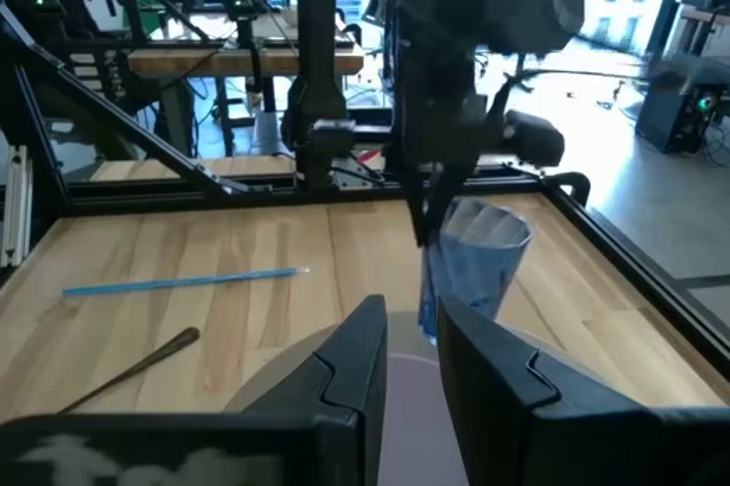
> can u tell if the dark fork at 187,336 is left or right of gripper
For the dark fork at 187,336, it's left.
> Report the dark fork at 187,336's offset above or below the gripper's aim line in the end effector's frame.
It's 191mm down in the gripper's frame.
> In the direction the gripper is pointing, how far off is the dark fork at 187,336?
Close to 290mm.
